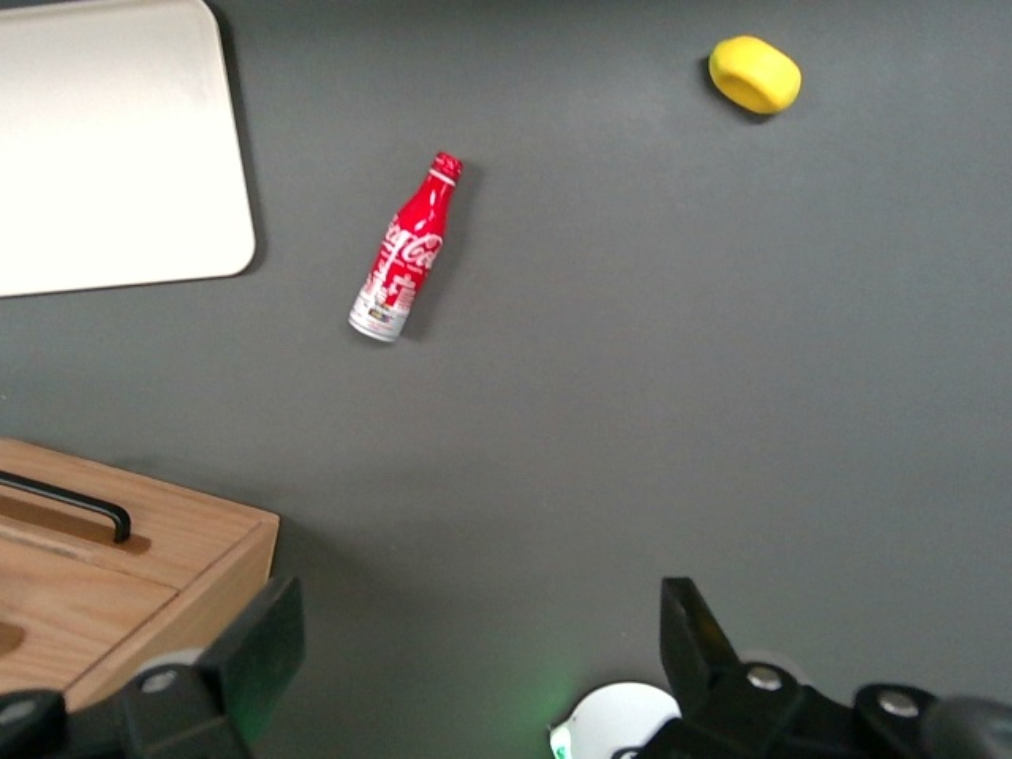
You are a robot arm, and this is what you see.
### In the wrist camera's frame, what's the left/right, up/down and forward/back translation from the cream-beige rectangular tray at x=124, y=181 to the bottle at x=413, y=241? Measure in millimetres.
306 millimeters right, 74 millimeters down, 49 millimeters back

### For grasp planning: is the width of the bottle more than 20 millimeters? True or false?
true

